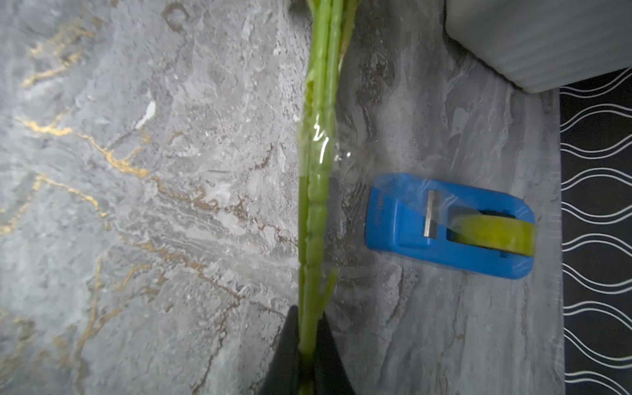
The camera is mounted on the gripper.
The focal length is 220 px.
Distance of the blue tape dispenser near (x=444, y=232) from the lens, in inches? 5.6in
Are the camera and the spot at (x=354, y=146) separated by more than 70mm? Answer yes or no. Yes
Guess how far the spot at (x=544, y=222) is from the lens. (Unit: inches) 10.9in
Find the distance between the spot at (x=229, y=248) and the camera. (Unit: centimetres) 11.9cm
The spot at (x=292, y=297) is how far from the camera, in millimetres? 133mm
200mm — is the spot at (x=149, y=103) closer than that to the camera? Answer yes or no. Yes
